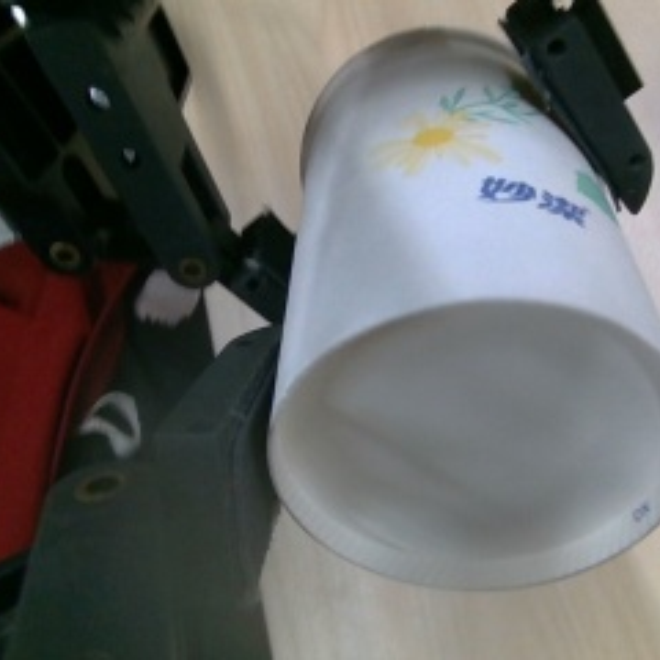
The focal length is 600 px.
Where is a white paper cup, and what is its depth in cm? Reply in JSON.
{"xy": [488, 424], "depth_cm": 6.6}
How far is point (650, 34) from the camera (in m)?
0.188
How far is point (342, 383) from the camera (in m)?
0.061
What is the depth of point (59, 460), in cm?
25.2
